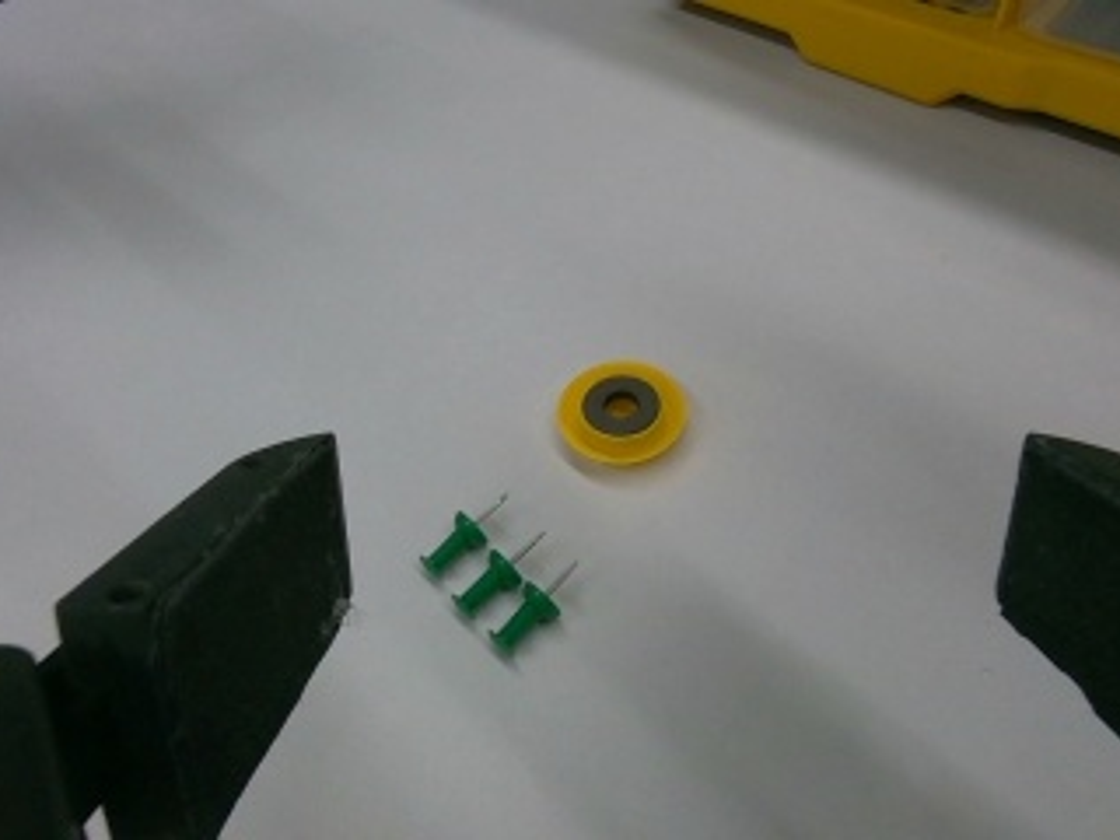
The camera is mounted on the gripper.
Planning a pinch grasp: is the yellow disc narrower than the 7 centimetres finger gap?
yep
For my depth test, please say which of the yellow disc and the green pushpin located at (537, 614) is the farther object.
the yellow disc
